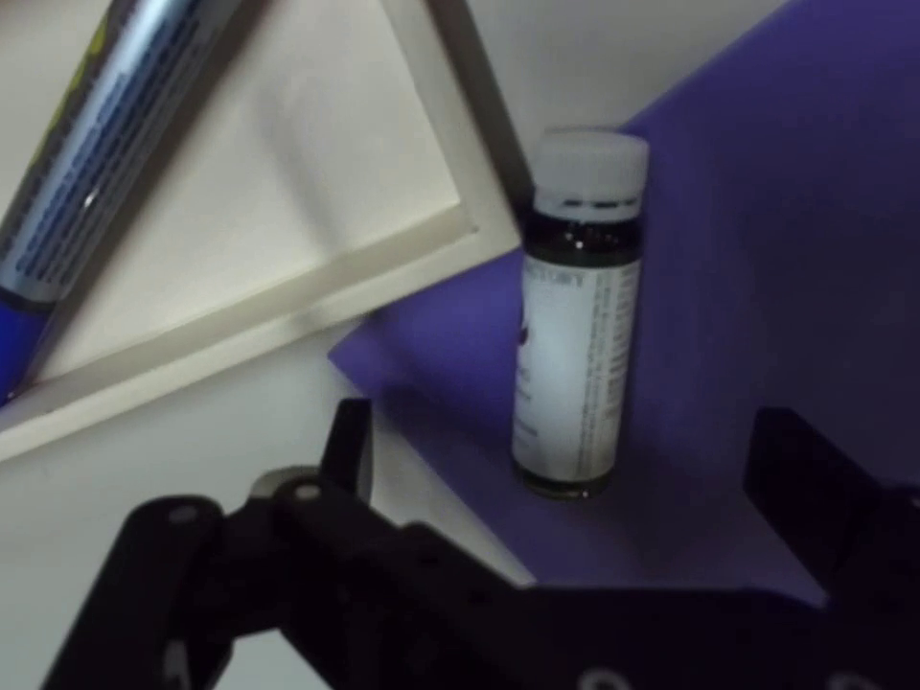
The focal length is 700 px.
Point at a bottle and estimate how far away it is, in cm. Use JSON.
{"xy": [576, 365], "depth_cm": 14.6}
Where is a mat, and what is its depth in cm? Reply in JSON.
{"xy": [775, 192], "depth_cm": 15.2}
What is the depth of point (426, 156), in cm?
15.3
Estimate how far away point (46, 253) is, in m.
0.151
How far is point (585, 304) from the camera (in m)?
0.140
